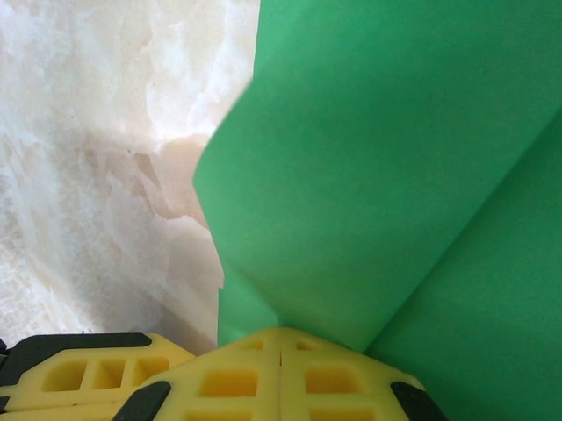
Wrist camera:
(1) Camera-to-paper located at (x=378, y=175) range? Reply in plain English.
Solution: Somewhere near 2.6 in.
(2) Tell me how far into the scene the point at (x=291, y=111) sits, measured from the camera. Reply in plain English.
Solution: About 2.9 in.
(3) Calculate the distance from the paper located at (x=378, y=175) to the point at (x=424, y=148). Reply in plain English.
Solution: Best guess: 0.4 in.
(4) What's the spatial distance between the point at (x=376, y=408) and the point at (x=329, y=36)? Reply in plain English.
Solution: Around 2.6 in.
(5) Need to know the nearer one: the point at (x=329, y=36) or the point at (x=3, y=246). Reply in plain English.
Solution: Should be the point at (x=329, y=36).
